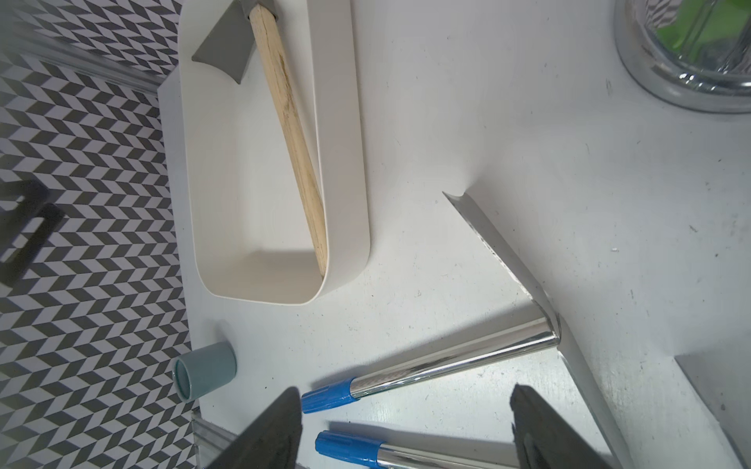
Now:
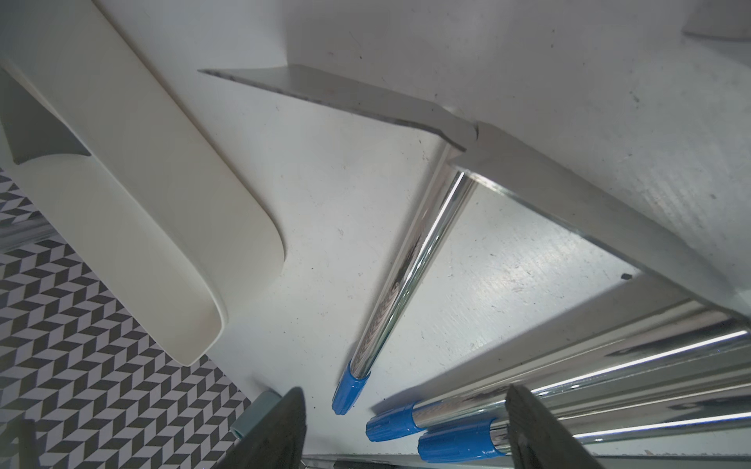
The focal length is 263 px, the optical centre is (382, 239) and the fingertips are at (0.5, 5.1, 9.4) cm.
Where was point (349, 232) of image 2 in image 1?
[426, 298]
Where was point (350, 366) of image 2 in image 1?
[351, 383]
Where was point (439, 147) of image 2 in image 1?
[528, 308]
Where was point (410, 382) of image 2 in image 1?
[384, 422]
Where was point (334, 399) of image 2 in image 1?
[307, 397]
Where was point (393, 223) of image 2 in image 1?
[462, 318]
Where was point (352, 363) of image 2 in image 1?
[354, 382]
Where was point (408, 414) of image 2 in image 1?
[374, 448]
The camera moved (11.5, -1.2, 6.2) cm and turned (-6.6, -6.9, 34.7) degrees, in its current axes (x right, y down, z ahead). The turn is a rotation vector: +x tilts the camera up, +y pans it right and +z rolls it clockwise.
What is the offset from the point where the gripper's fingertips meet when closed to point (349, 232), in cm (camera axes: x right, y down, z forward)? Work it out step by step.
In image 1: (426, 298)
Lens distortion: small
With the camera's turn undone = (426, 298) rotated by (6.6, 6.9, -34.7) degrees = (474, 225)
Shift in x = 474 - 349 = 125 px
Pixels from centre = 474 - 382 = 92 px
Depth = (focal length × move right - pixels from centre × move ahead) / shift = (263 × 11.5 - 92 × 6.2) / 125 = (3024.5 - 570.4) / 125 = 2454.1 / 125 = 19.6 cm
Right of the camera = (x - centre x) × depth / focal length = (349 - 382) × 19.6 / 263 = -2.5 cm
Down from the camera = (y - centre y) × depth / focal length = (232 - 239) × 19.6 / 263 = -0.5 cm
Offset = (right, down, depth) - fingertips = (-2.5, -0.5, 19.6) - (0.5, 5.1, 9.4) = (-3.0, -5.6, 10.2) cm
Between the fingers? no
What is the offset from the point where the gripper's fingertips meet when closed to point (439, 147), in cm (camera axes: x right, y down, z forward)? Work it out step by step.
In image 1: (528, 308)
Lens distortion: small
With the camera's turn undone = (528, 308) rotated by (6.6, 6.9, -34.7) degrees = (576, 171)
Shift in x = 576 - 439 = 137 px
Pixels from centre = 576 - 382 = 194 px
Depth = (focal length × move right - pixels from centre × move ahead) / shift = (263 × 11.5 - 194 × 6.2) / 137 = (3024.5 - 1202.8) / 137 = 1821.7 / 137 = 13.3 cm
Right of the camera ≈ 2.9 cm
Down from the camera ≈ -4.3 cm
Offset = (right, down, depth) - fingertips = (2.9, -4.3, 13.3) - (0.5, 5.1, 9.4) = (2.4, -9.4, 3.9) cm
Between the fingers? no
